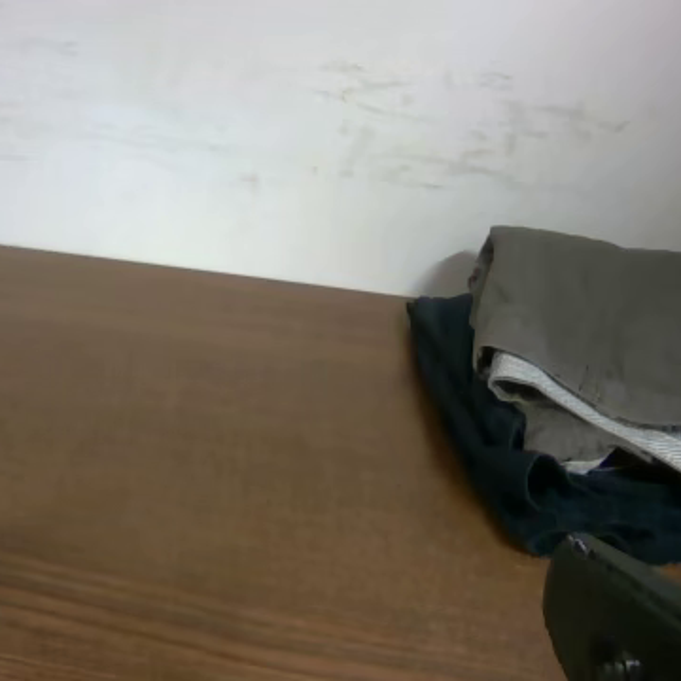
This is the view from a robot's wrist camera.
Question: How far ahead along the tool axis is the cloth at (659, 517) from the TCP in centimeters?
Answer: 19.3 cm

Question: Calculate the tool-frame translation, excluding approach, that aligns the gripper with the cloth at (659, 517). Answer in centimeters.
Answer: right: 21.7 cm, then down: 15.6 cm

